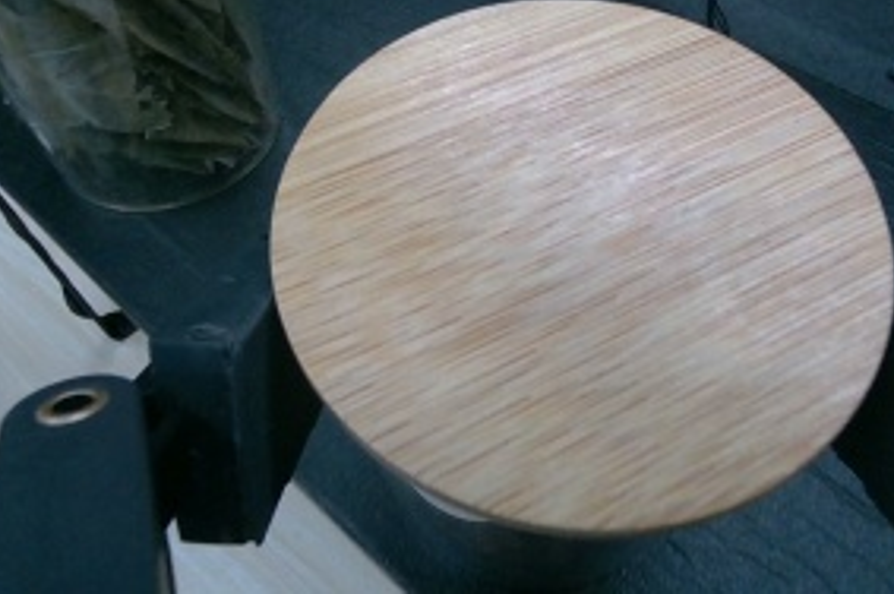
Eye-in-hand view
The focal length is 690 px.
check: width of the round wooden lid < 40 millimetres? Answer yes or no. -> No
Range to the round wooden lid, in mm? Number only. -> 59
